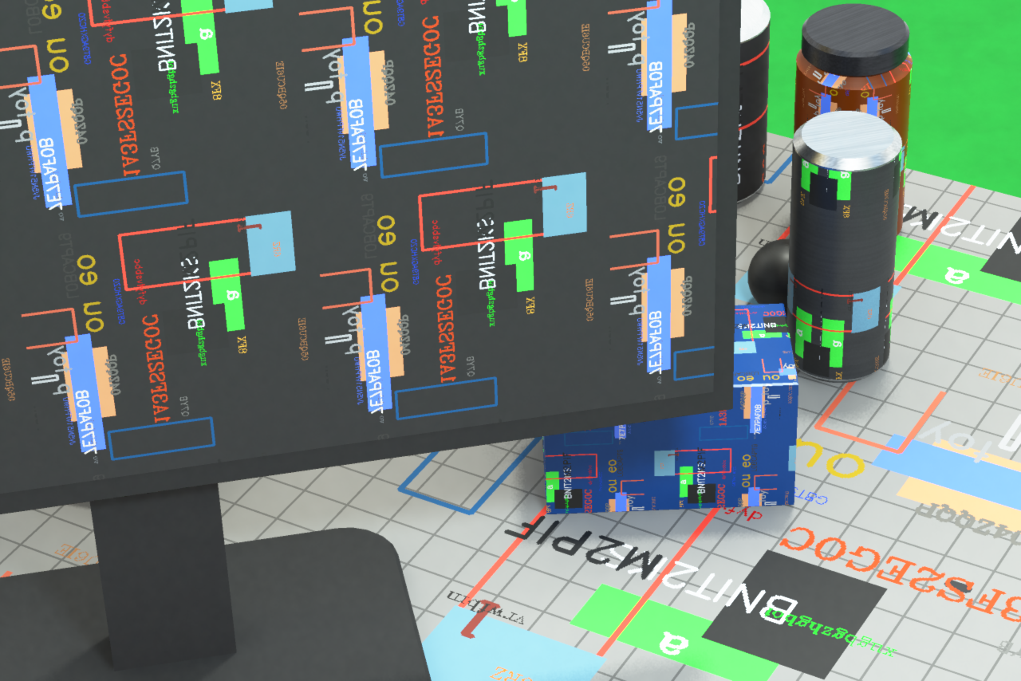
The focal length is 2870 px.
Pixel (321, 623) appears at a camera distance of 4 ft.
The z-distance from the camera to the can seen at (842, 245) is 5 ft.
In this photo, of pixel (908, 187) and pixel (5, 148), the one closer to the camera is pixel (5, 148).
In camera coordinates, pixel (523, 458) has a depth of 5 ft.
